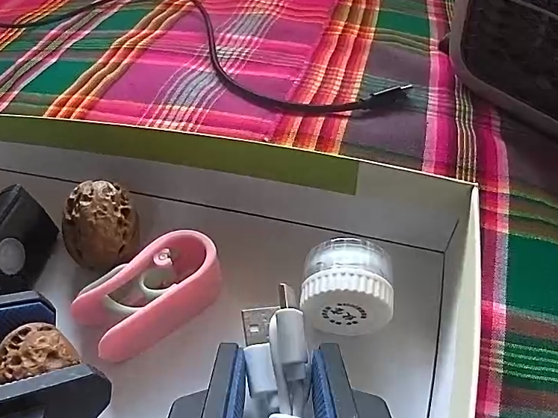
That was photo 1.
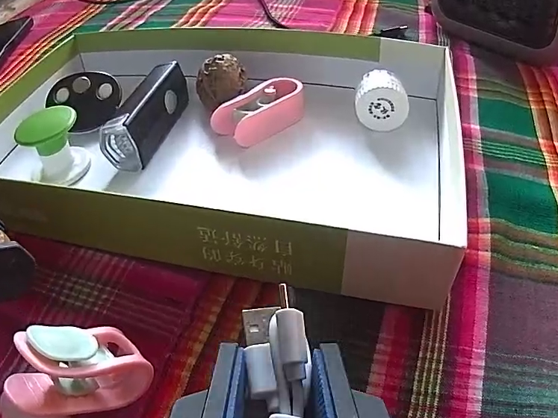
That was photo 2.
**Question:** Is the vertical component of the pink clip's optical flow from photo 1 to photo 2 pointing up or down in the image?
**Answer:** Up.

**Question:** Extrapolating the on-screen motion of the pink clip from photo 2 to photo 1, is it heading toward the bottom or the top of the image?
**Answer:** The bottom.

